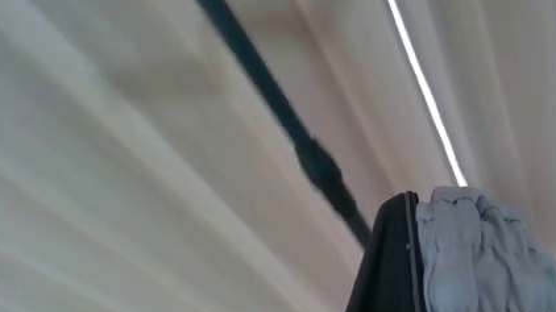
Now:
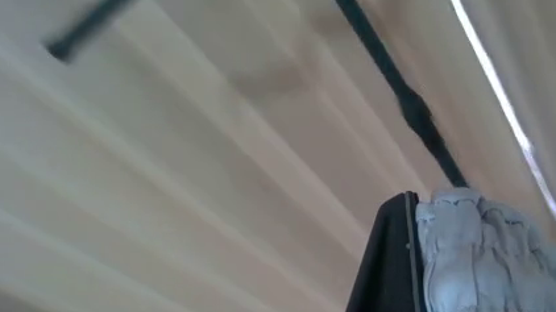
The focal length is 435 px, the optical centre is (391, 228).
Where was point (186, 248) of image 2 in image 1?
[53, 259]
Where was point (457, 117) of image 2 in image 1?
[393, 149]
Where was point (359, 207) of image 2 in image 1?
[271, 233]
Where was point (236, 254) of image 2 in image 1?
[119, 270]
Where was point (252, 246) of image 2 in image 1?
[139, 264]
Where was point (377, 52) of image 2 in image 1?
[268, 93]
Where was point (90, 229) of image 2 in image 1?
out of view
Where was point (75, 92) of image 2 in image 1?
out of view
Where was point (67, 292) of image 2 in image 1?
out of view
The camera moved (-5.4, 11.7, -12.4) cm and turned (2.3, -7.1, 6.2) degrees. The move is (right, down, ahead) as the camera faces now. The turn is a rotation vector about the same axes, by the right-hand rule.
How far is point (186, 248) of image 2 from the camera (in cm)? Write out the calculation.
Match in image 1: (53, 259)
Lens distortion: small
Without the rotation = (53, 259) rotated by (-2.3, 7.1, -6.2) degrees = (136, 304)
Shift in y = 304 - 248 = 56 px
Pixels from centre = 304 - 228 = 76 px
Depth = (focal length * move down - pixels from centre * move ahead) / shift = (435 * 11.7 - 76 * (-12.4)) / 56 = (5089.5 - (-942.4)) / 56 = 6031.9 / 56 = 107.7 cm
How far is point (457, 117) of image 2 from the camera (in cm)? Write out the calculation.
Match in image 1: (393, 149)
Lens distortion: small
Without the rotation = (393, 149) rotated by (-2.3, 7.1, -6.2) degrees = (439, 164)
Shift in y = 164 - 117 = 47 px
Pixels from centre = 164 - 228 = -64 px
Depth = (focal length * move down - pixels from centre * move ahead) / shift = (435 * 11.7 - (-64) * (-12.4)) / 47 = (5089.5 - 793.6) / 47 = 4295.9 / 47 = 91.4 cm
